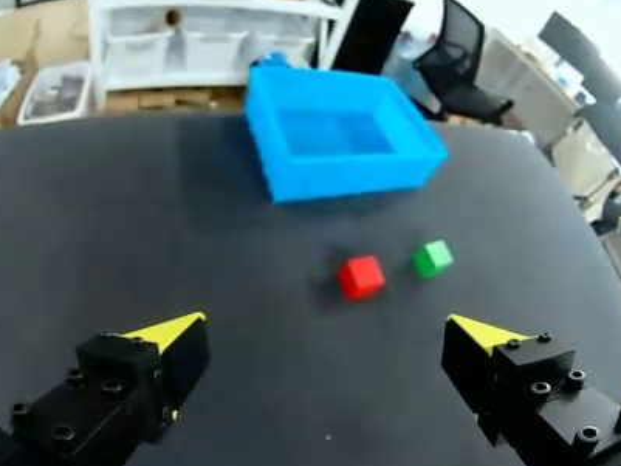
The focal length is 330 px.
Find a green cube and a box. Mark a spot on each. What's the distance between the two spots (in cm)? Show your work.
Green cube: pixel (434, 257), depth ≈ 34.6 cm
Box: pixel (349, 172), depth ≈ 35.6 cm
Gap in the image plane ≈ 13.4 cm
Depth gap = 35.6 - 34.6 = 1.0 cm
Distance = sqrt(gap in the image plane^2 + depth gap^2) = sqrt(13.4^2 + 1.0^2) = 13.4 cm
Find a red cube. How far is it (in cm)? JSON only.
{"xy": [358, 277], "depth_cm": 29.9}
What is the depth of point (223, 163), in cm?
36.5
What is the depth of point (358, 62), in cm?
176.5
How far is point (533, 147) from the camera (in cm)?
74.3
